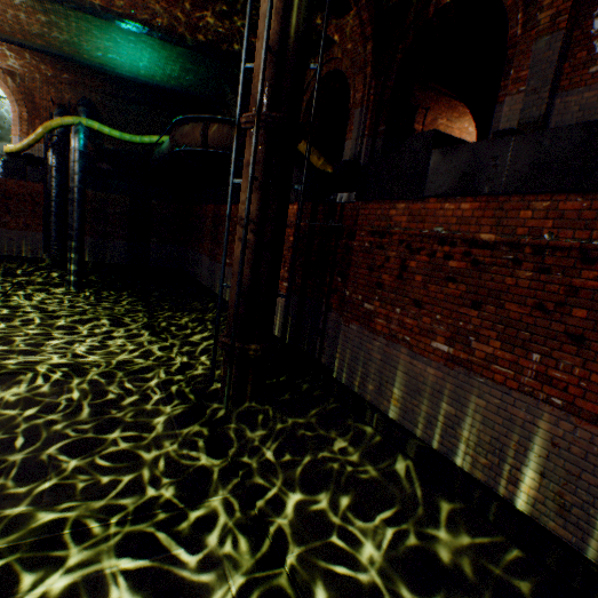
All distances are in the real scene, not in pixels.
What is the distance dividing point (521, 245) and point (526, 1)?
5.29 meters

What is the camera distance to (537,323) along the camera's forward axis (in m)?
4.19

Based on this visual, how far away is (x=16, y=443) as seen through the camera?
576 cm

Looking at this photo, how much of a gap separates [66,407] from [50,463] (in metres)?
1.78

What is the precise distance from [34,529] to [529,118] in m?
9.31

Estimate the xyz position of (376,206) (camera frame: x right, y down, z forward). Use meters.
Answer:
(1.39, -1.66, 6.61)

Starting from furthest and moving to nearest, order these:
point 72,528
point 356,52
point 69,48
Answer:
point 69,48 > point 356,52 > point 72,528

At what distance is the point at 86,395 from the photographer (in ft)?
24.7

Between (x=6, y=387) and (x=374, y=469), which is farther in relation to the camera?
(x=6, y=387)

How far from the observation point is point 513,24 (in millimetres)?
6901

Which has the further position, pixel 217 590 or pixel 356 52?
pixel 356 52

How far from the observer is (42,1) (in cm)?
1144

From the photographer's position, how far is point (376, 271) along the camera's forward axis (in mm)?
6541

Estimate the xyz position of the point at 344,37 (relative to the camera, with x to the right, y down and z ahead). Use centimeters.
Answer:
(125, -726, 1019)

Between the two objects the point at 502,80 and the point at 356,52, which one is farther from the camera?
the point at 356,52

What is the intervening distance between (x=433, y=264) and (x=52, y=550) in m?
5.89

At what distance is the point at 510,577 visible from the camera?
3.79 m

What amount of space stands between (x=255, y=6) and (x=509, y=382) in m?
11.8

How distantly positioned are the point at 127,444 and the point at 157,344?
189 inches

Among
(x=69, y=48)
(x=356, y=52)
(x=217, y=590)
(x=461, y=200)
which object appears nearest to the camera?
(x=217, y=590)

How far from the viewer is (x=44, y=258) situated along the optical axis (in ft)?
57.8

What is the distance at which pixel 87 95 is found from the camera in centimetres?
1904

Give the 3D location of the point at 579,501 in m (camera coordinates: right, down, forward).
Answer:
(2.83, 2.05, 3.79)
